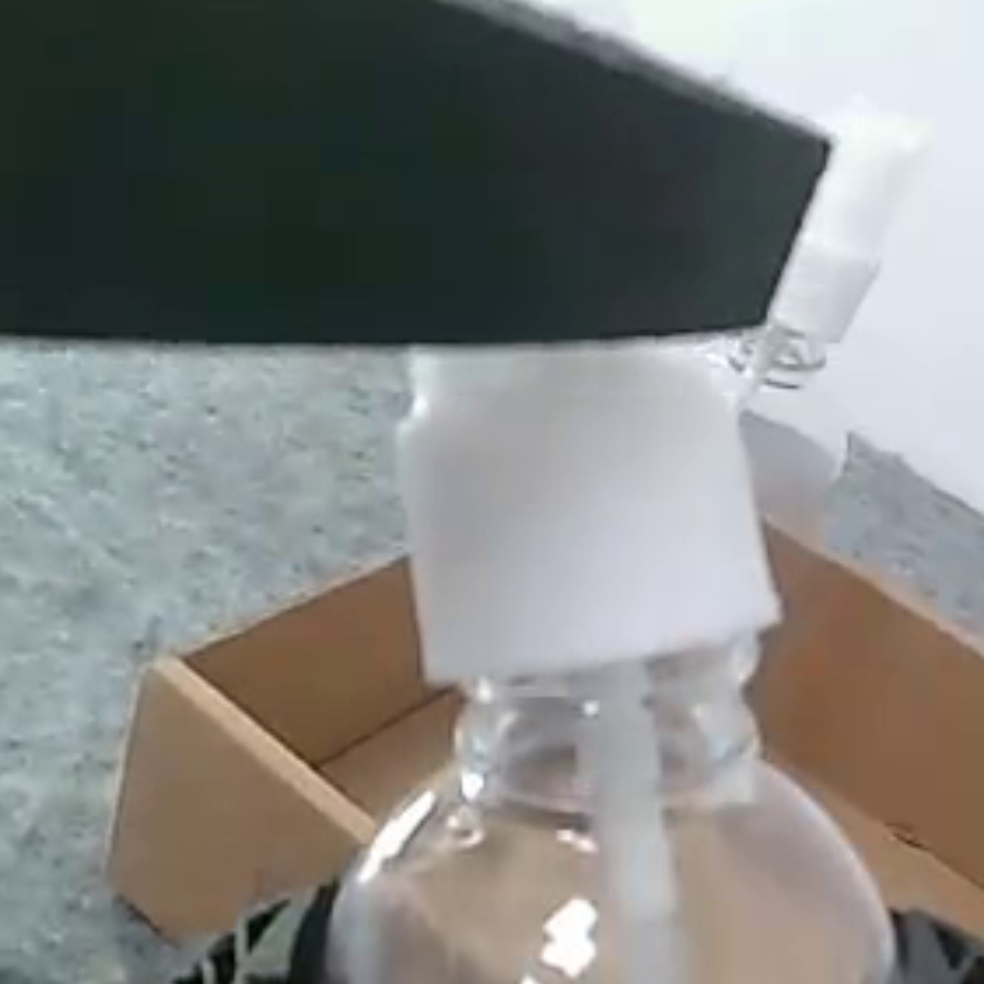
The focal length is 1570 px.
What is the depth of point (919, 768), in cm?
35.2
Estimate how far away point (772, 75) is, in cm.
51.3
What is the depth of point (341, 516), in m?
0.403
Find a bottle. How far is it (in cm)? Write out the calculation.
Location: (607, 954)
Opposite edges: (337, 903), (877, 903)
Span in pixels = 877 - 337 = 540 px
Actual span ≈ 4.0 cm
Distance from the camera = focal length · actual span / span in pixels = 1570 · 4.0 / 540 = 11.6 cm
